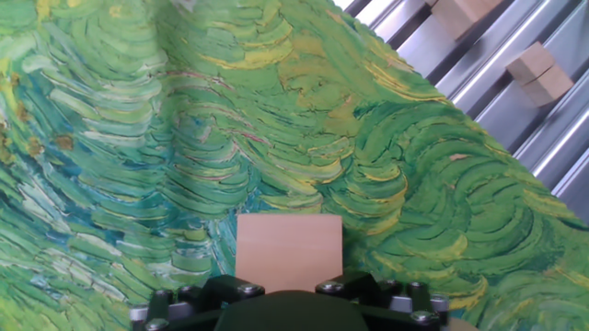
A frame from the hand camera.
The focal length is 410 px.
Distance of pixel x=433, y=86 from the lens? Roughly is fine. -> About 31 cm
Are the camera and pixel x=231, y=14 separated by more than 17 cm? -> Yes
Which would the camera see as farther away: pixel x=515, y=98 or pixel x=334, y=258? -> Pixel x=515, y=98
